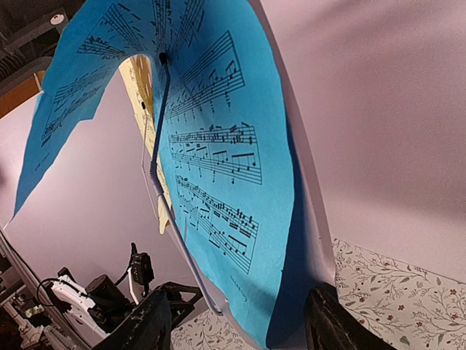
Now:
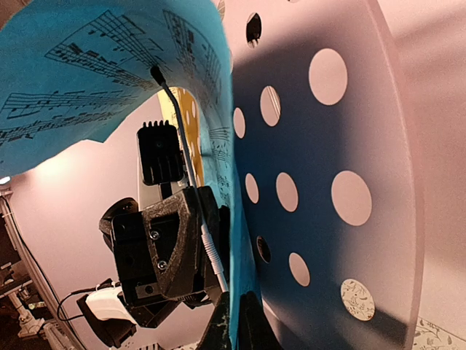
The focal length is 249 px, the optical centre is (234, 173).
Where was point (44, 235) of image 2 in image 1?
[30, 235]
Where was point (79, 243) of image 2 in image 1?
[65, 237]
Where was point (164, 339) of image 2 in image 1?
hidden
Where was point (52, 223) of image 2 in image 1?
[35, 221]
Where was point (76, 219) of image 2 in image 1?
[58, 213]
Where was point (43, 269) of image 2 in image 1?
[33, 270]
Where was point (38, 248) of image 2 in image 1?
[25, 249]
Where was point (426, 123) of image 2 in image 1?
[384, 72]
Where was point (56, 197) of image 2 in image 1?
[36, 195]
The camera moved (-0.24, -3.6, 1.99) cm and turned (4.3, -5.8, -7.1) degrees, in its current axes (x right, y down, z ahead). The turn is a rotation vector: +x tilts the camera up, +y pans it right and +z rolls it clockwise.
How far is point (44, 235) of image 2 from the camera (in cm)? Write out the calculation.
Match in image 1: (30, 235)
Lens distortion: too large to triangulate
Depth ≈ 65.4 cm
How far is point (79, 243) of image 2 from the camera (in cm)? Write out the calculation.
Match in image 1: (65, 237)
Lens distortion: too large to triangulate
Depth ≈ 69.2 cm
